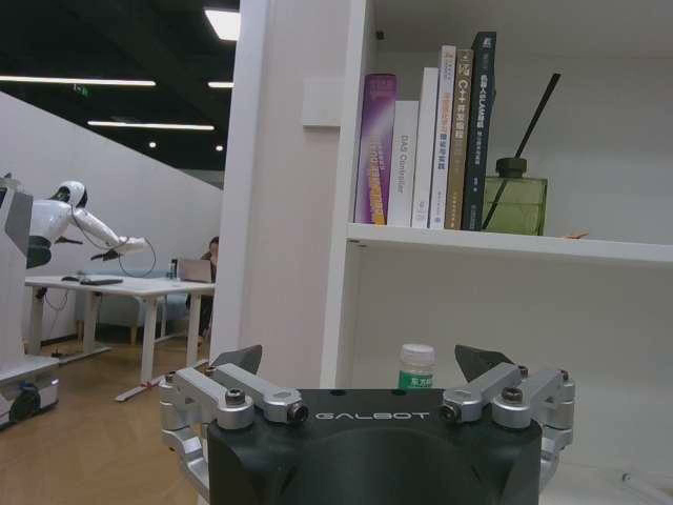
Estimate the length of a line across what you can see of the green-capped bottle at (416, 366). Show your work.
Real span ≈ 3.8 cm
Opposite edges: (401, 366), (433, 366)
Span in pixels = 433 - 401 = 32 px
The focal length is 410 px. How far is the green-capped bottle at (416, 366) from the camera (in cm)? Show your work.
Depth = focal length * real span / span in pixels = 410 * 3.8 / 32 = 48.7 cm
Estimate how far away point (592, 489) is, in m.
0.593
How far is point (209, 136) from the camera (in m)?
6.069
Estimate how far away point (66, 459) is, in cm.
191.1
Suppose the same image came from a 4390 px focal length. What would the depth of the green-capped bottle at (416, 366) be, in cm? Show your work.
Depth = focal length * real span / span in pixels = 4390 * 3.8 / 32 = 521.3 cm
